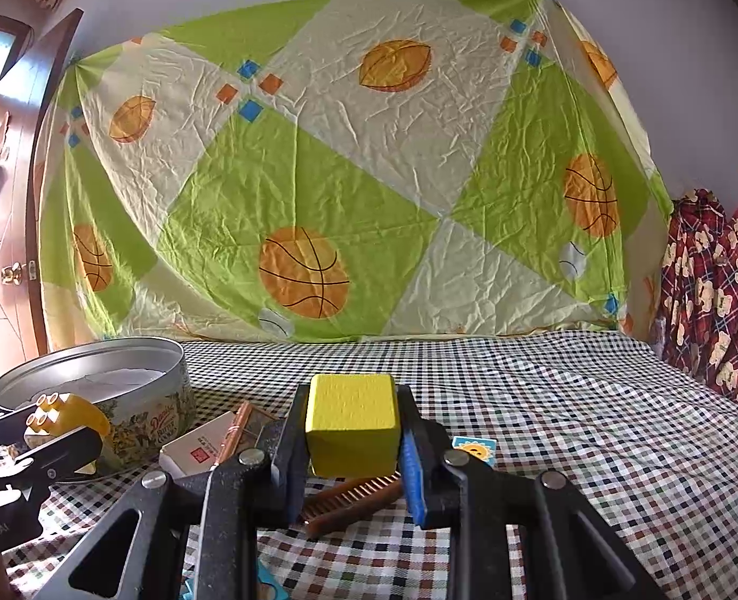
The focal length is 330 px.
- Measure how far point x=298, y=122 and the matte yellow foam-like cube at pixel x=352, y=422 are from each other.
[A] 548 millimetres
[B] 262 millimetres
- [A] 548 millimetres
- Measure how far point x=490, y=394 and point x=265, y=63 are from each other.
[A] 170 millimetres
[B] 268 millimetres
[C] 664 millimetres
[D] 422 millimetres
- [C] 664 millimetres
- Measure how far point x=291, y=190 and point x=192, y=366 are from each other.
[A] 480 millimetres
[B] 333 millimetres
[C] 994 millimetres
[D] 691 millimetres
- [B] 333 millimetres
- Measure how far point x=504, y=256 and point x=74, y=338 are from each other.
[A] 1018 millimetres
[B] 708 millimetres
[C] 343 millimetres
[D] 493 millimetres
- [A] 1018 millimetres
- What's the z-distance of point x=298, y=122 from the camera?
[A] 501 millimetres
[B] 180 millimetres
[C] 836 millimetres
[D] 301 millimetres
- [A] 501 millimetres
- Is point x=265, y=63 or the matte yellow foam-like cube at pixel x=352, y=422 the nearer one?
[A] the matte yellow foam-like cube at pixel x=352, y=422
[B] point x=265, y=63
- [A] the matte yellow foam-like cube at pixel x=352, y=422
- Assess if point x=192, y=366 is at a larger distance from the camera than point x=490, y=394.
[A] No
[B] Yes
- [B] Yes
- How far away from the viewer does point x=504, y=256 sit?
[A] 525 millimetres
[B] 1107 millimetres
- [A] 525 millimetres
